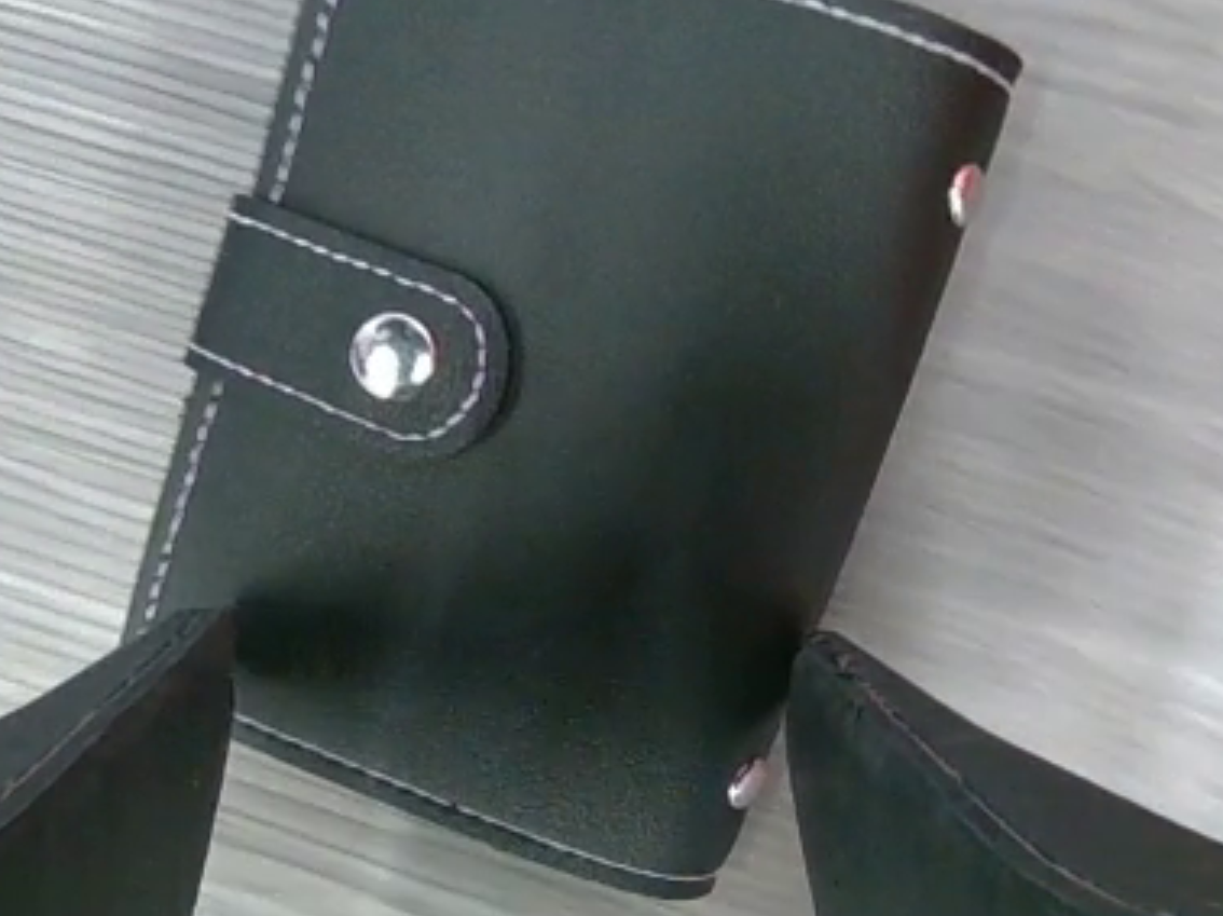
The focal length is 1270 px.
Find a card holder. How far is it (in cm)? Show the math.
Pixel: (574, 292)
Endpoints: (217, 263), (871, 481)
Size in the image = √((871 - 217)² + (481 - 263)²) = 689 px
Physical size ≈ 7.9 cm
Depth = focal length × physical size / size in the image = 1270 × 7.9 / 689 = 14.6 cm
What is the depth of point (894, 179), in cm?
13.3
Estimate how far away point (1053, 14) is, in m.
0.15
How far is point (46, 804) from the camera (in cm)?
9.4
